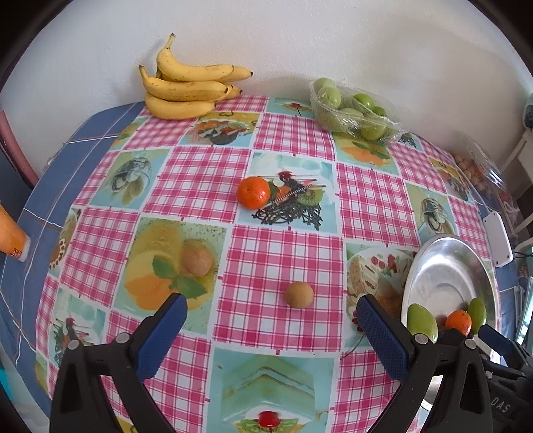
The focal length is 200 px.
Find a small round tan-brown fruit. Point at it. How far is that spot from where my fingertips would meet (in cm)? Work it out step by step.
Where the fingertips would meet: at (269, 287), depth ≈ 13.1 cm
Small round tan-brown fruit: at (298, 295), depth ≈ 17.4 cm
Ahead = object depth - fingertip depth = 17.4 - 13.1 = 4.3 cm
Right of the fingertips ≈ 2.6 cm
Down from the fingertips ≈ 1.9 cm
Straight-line distance = √(ahead² + right² + down²) = √(4.3² + 2.6² + 1.9²) = 5.4 cm
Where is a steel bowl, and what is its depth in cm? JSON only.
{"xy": [435, 278], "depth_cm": 20.5}
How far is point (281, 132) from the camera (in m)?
0.307
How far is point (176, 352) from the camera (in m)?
0.157
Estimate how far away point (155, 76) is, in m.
0.291
